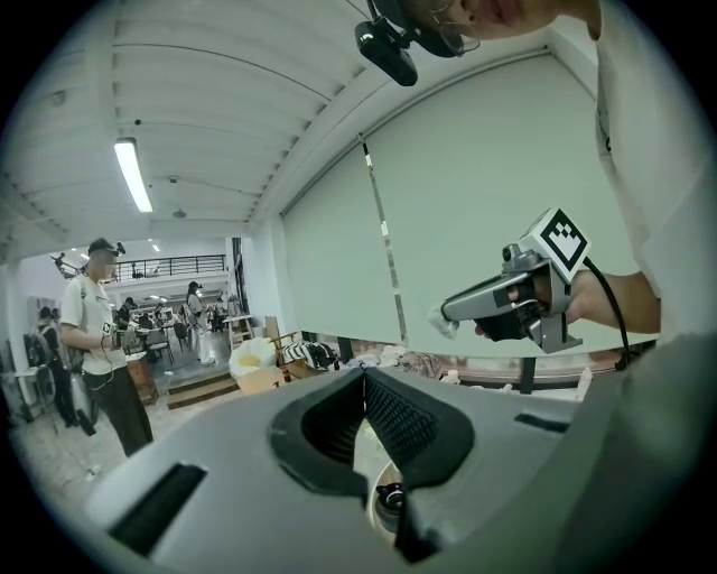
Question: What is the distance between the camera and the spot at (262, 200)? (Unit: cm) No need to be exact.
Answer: 231 cm.

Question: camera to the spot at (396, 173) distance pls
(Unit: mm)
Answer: 1177 mm.

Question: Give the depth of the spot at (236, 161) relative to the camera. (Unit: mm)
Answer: 1474 mm.

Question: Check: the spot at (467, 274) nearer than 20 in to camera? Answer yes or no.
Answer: No.

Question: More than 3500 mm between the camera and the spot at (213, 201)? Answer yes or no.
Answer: No.

